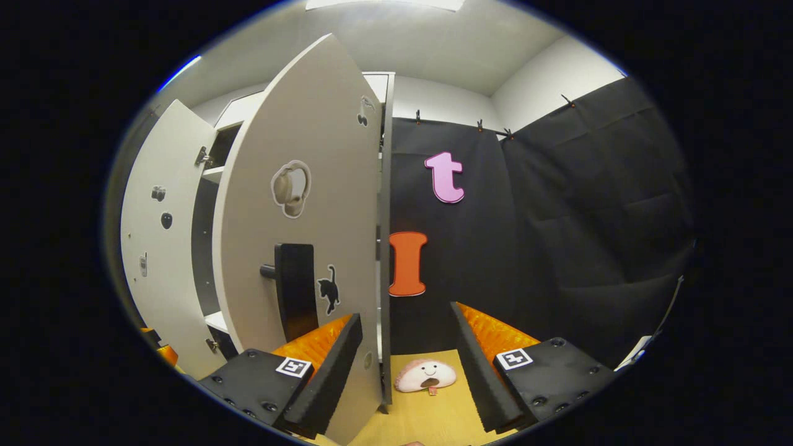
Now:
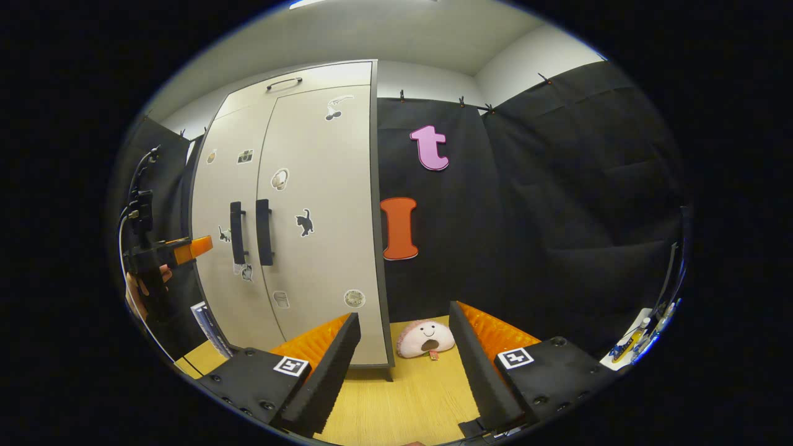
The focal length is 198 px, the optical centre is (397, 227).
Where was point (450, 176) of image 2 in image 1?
[464, 209]
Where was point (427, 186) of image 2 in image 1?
[440, 220]
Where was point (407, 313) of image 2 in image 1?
[410, 348]
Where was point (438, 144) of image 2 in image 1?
[454, 173]
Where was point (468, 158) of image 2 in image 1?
[485, 190]
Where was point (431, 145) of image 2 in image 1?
[446, 175]
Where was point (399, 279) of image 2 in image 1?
[404, 316]
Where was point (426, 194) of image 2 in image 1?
[438, 228]
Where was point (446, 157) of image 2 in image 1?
[461, 188]
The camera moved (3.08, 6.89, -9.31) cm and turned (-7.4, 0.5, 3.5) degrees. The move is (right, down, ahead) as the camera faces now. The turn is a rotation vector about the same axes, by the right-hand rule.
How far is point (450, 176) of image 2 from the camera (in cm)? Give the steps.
Same point in image 1: (464, 209)
Lens distortion: too large to triangulate
Depth: about 98.7 cm
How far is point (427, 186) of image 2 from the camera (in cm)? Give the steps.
Same point in image 1: (440, 220)
Lens distortion: small
With the camera's turn undone = (440, 220) rotated by (7.4, -0.5, -3.5) degrees = (437, 192)
Parallax in x = 437 - 427 = 10 px
Pixels from centre = 437 - 397 = 40 px
Depth = (focal length * move right - pixels from centre * move ahead) / parallax = (198 * 3.08 - 40 * (-9.31)) / 10 = (609.84 - (-372.4)) / 10 = 982.24 / 10 = 98.2 cm
